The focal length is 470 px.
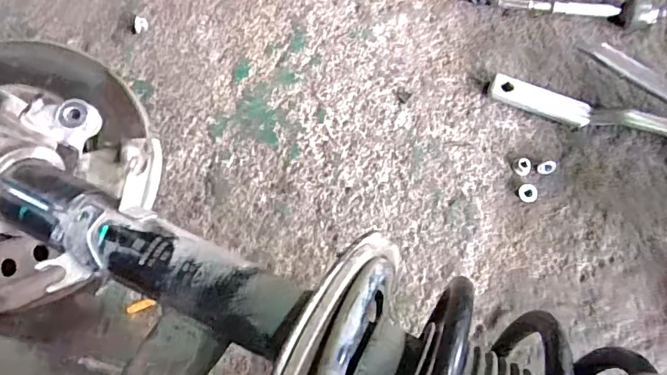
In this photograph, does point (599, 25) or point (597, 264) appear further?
point (599, 25)

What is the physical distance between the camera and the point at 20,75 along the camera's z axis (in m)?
0.536

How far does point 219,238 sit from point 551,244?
0.373 meters

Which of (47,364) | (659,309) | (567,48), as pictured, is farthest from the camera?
(567,48)

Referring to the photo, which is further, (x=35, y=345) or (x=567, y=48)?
(x=567, y=48)

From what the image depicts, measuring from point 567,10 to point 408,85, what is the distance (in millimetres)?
227

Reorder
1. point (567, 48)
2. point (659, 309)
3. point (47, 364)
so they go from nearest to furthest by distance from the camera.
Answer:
point (659, 309) → point (47, 364) → point (567, 48)

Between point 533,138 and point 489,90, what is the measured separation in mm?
78

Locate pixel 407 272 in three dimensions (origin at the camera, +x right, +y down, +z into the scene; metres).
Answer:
(0.082, 0.093, 0.504)

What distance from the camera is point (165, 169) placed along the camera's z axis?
1.835ft

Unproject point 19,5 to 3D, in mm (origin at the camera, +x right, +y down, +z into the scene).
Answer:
(-396, -231, 633)

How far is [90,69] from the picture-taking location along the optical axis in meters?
0.543

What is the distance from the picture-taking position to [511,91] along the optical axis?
1.766 ft

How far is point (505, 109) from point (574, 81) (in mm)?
98

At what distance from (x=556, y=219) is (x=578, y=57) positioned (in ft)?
0.689

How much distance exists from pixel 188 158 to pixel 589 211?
18.34 inches

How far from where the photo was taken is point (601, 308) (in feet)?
1.543

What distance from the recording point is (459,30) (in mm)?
579

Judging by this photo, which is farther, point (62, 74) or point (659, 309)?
point (62, 74)

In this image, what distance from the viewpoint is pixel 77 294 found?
1.694 feet

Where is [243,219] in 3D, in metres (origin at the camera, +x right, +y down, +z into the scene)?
(-0.100, 0.037, 0.537)

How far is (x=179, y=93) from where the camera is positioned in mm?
581

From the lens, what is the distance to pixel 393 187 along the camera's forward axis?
0.528 meters
